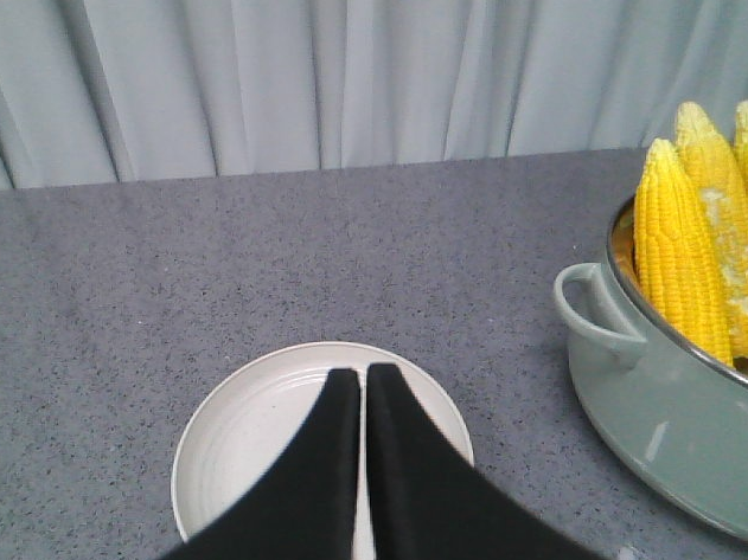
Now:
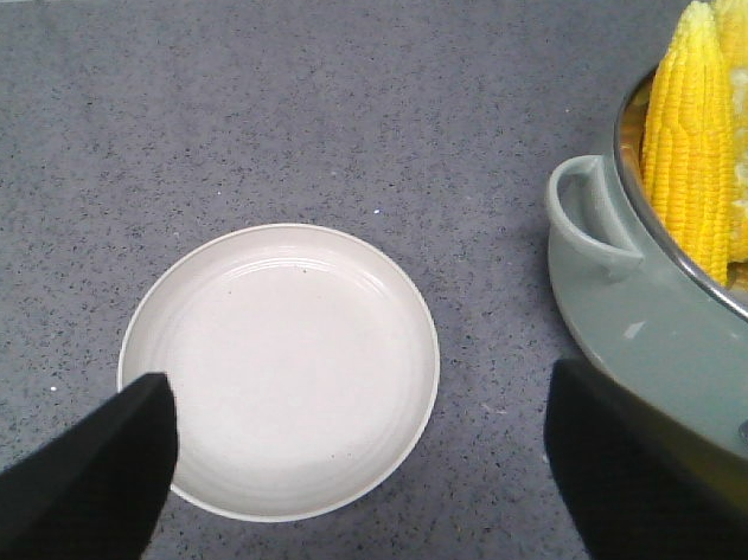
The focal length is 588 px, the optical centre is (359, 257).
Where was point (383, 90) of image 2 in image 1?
[408, 236]
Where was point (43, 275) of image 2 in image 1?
[107, 396]
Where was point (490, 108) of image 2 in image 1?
[504, 247]
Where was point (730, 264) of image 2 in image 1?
[738, 358]
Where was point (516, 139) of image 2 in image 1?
[530, 271]
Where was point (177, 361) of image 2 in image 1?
[225, 468]
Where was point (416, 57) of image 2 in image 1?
[436, 210]
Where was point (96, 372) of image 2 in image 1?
[150, 481]
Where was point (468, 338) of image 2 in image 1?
[501, 445]
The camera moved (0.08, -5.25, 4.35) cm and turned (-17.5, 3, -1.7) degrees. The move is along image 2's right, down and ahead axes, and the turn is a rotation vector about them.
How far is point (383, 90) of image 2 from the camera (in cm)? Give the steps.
Match in image 1: (408, 236)
Lens distortion: small
With the camera's turn undone = (408, 236) rotated by (17.5, -3, 1.7) degrees = (382, 50)
Disparity in y = 50 - 90 = -40 px
Pixels from centre = 50 - 257 = -207 px
Depth = (focal length × move down - pixels from centre × move ahead) / disparity = (588 × (-5.25) - (-207) × 4.35) / (-40) = (-3087 - (-900.45)) / (-40) = -2186.55 / (-40) = 54.7 cm
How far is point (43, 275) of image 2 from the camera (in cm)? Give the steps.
Match in image 1: (107, 396)
Lens distortion: small
With the camera's turn undone = (107, 396) rotated by (17.5, -3, 1.7) degrees = (74, 207)
Disparity in y = 207 - 275 = -68 px
Pixels from centre = 207 - 257 = -50 px
Depth = (focal length × move down - pixels from centre × move ahead) / disparity = (588 × (-5.25) - (-50) × 4.35) / (-68) = (-3087 - (-217.5)) / (-68) = -2869.5 / (-68) = 42.2 cm
